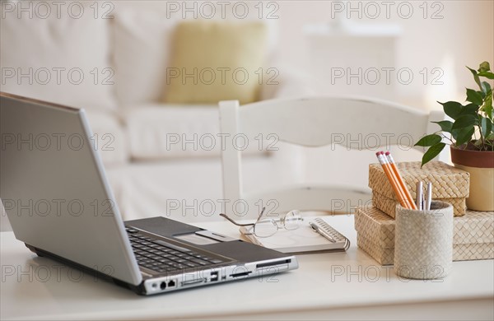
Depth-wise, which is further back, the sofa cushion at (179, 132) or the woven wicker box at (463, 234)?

The sofa cushion

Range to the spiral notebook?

2.10 m

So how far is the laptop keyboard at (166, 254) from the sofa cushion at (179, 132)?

2.81 m

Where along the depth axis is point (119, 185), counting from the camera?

4.65 m

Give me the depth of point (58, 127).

1.70 m

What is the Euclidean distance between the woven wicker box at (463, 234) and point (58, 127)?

0.72 m

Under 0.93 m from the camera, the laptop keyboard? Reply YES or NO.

NO

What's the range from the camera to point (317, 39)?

6.34 m

